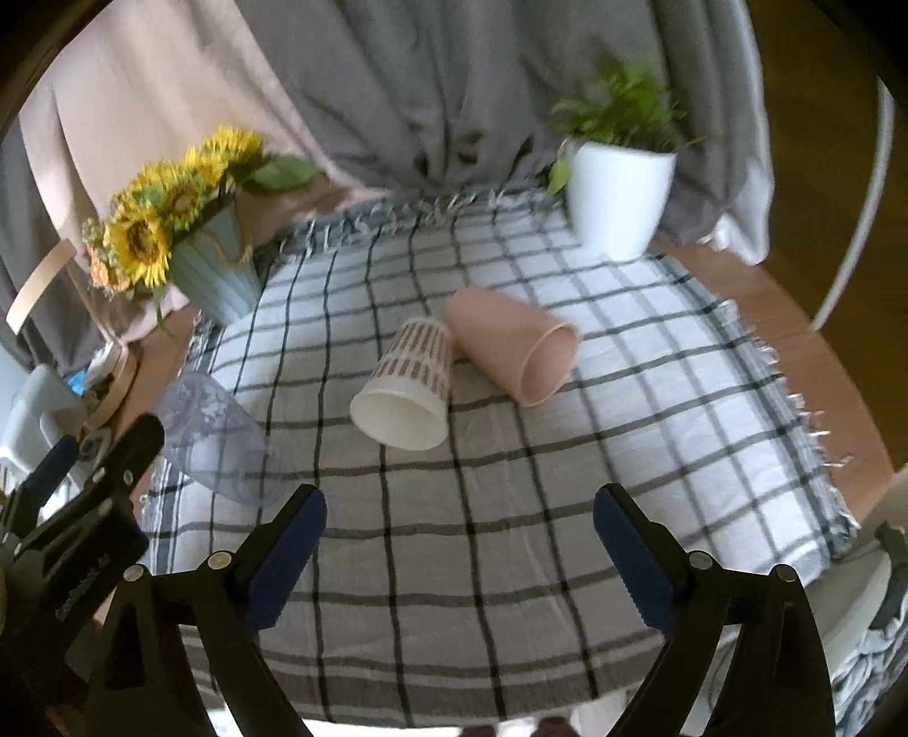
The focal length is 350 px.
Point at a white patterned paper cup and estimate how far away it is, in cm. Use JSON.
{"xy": [402, 407], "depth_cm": 24.1}
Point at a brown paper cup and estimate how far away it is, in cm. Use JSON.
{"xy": [521, 346], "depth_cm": 23.9}
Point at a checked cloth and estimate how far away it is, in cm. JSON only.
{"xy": [461, 592], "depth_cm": 20.4}
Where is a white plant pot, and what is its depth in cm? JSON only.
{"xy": [619, 187], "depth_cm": 31.2}
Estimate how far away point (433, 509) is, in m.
0.243
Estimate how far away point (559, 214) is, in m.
0.476
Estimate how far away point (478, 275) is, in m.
0.404
